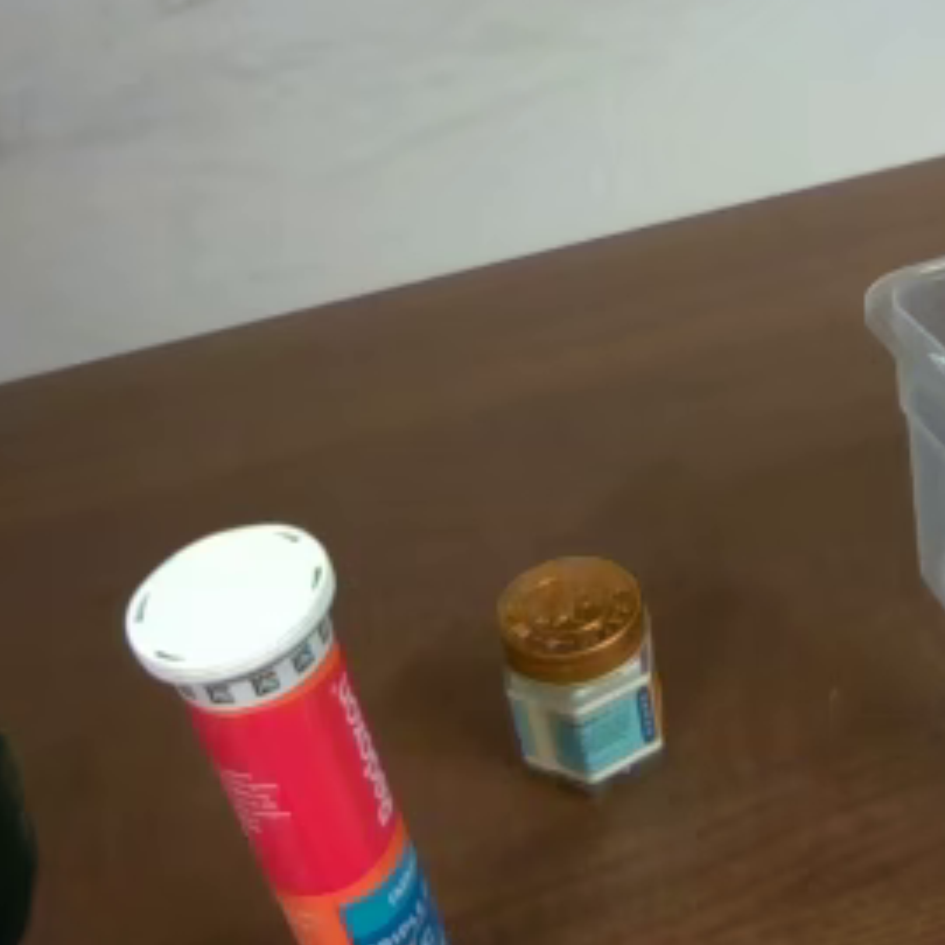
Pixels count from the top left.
(1) Check whether the width of the white cap at [239, 593] is under 2 cm. True or false?
Solution: False.
(2) How wide do my fingers need to spread to hold the small amber jar at [572, 607]?
Solution: 4 cm.
(3) What distance separates the small amber jar at [572, 607] from the camera?
Solution: 29 cm.
(4) What does the small amber jar at [572, 607] measure lengthwise?
Solution: 6 cm.
